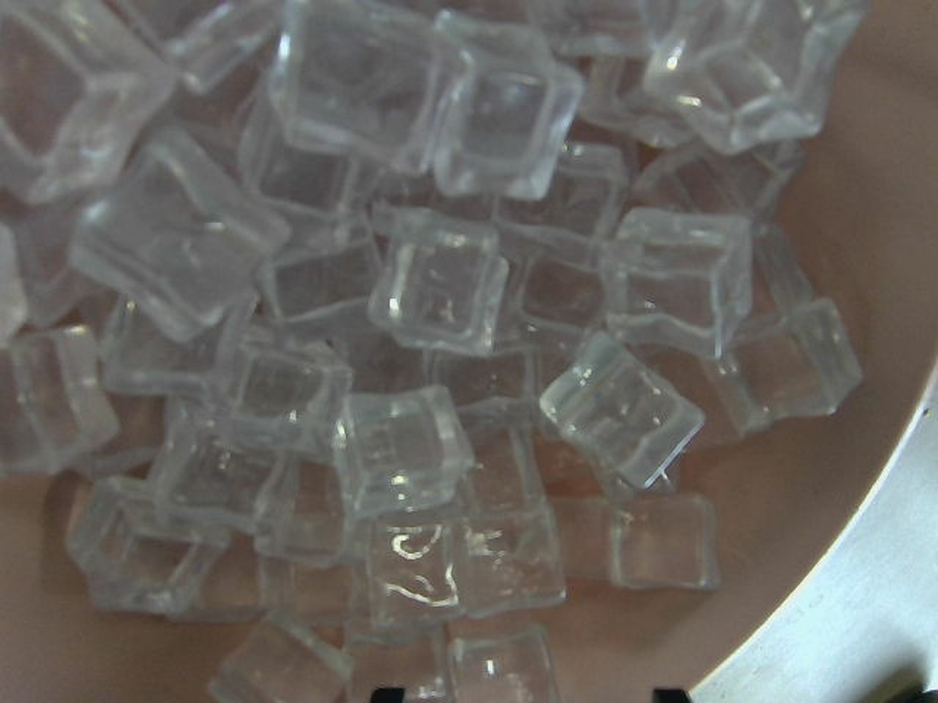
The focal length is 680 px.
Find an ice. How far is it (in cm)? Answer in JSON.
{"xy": [676, 270], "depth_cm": 13.0}
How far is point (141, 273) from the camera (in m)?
0.107
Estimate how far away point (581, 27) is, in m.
0.111
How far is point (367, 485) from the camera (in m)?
0.143
